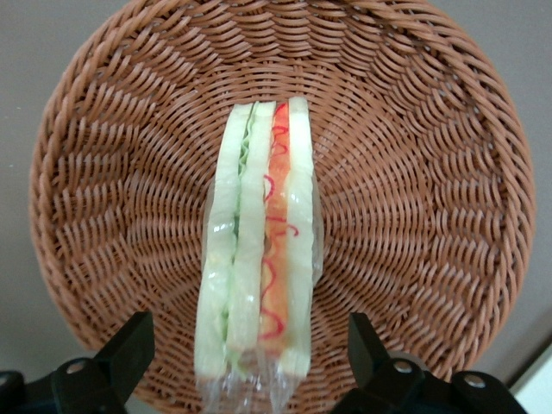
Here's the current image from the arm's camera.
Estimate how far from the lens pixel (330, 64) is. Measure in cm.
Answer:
21.0 cm.
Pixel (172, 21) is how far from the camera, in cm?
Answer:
17.7 cm.
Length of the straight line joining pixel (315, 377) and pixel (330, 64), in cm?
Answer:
22.0 cm.
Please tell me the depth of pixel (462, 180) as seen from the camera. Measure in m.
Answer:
0.202 m.
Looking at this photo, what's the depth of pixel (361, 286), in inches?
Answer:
9.6 in.
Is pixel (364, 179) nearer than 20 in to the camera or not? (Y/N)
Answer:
Y.
